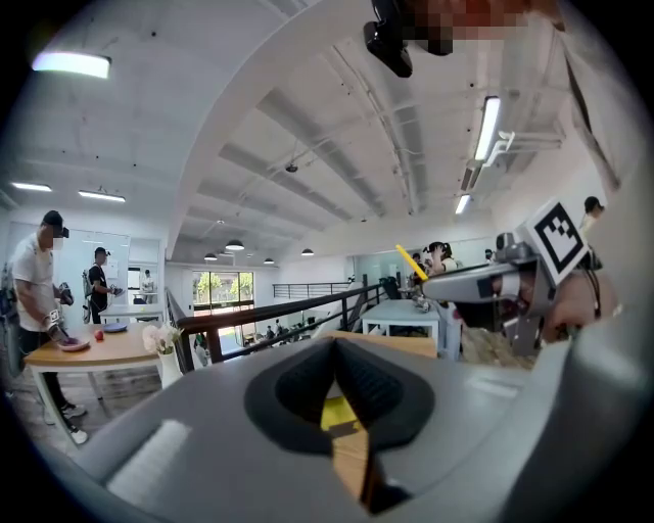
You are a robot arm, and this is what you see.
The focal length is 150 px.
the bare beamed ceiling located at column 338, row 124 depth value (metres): 2.06
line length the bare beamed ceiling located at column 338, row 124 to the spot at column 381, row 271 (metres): 5.37
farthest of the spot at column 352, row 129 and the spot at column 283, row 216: spot at column 283, row 216
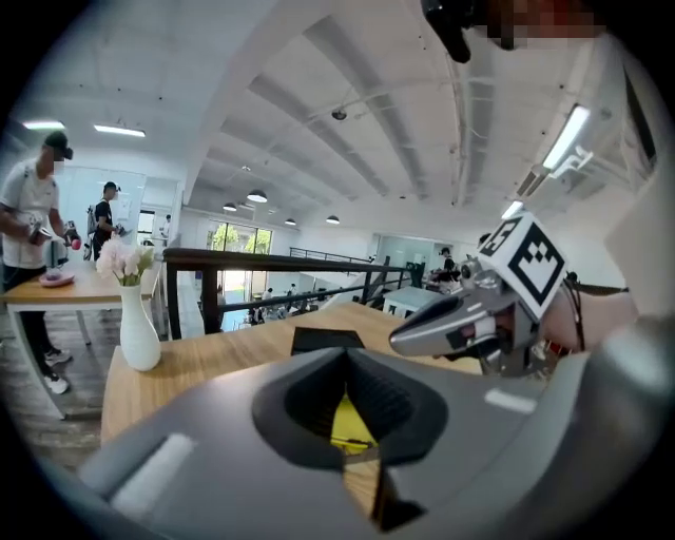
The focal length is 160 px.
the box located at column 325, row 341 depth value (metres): 0.43
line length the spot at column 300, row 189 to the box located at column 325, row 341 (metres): 6.52
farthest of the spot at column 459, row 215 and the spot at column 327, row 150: spot at column 459, row 215
